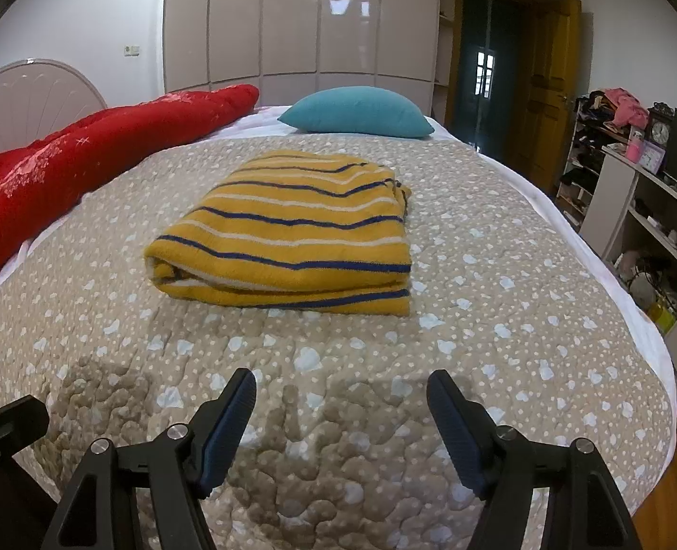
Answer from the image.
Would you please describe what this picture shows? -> The picture shows a bedroom seen from behind a dark gripper, with a folded striped cloth on a bed with a patterned quilted cover, bedding around it, and cluttered shelves and an open wooden door in the background.
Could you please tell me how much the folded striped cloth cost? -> I'm sorry, but I can't tell its price from the photo.
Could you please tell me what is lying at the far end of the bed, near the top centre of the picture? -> It is a teal pillow.
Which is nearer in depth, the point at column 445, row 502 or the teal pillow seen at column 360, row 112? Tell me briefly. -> The point at column 445, row 502, it seems.
